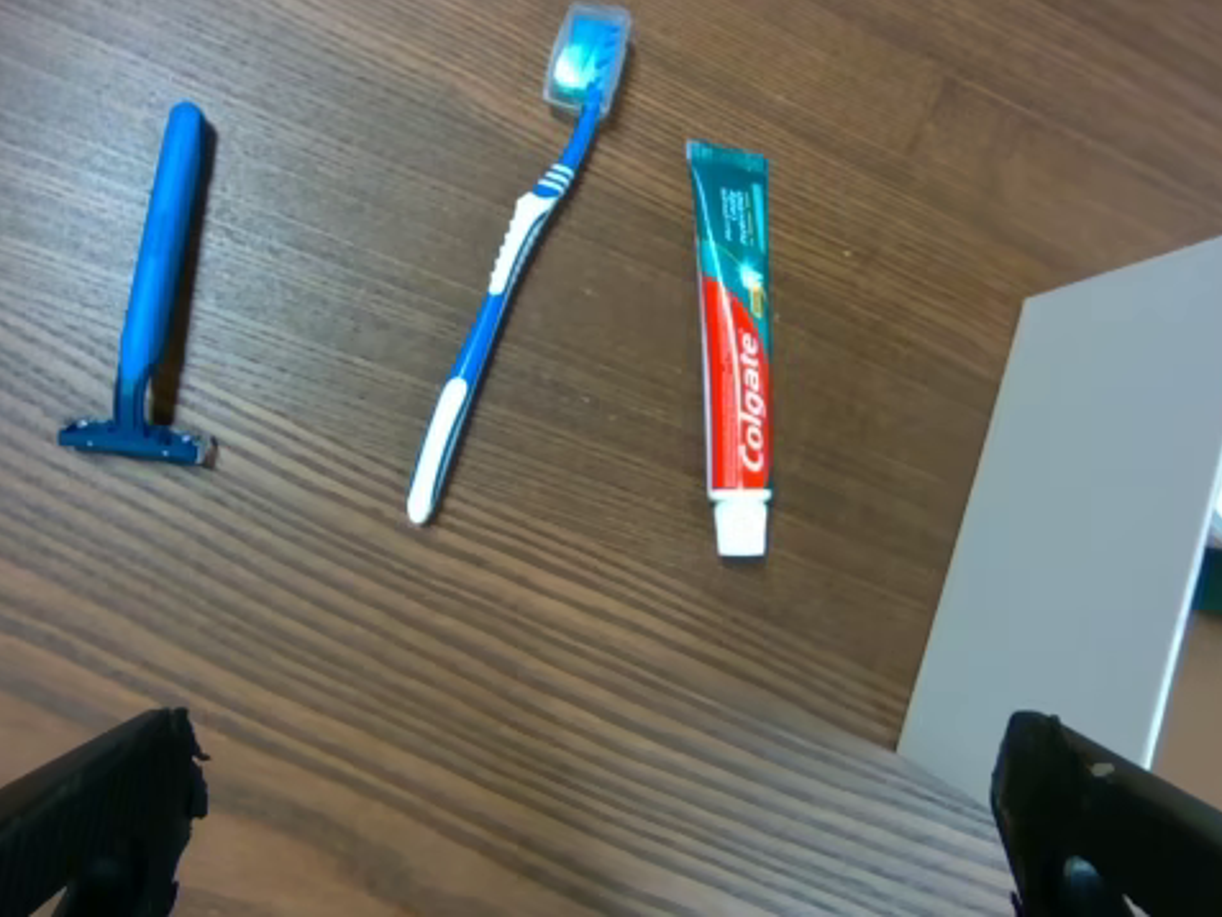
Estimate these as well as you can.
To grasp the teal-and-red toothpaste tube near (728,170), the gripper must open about 0.9 inches.
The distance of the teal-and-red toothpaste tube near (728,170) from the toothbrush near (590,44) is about 2.5 inches.
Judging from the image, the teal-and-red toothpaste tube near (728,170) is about 5.6 inches long.
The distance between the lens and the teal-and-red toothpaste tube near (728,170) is 11.4 inches.
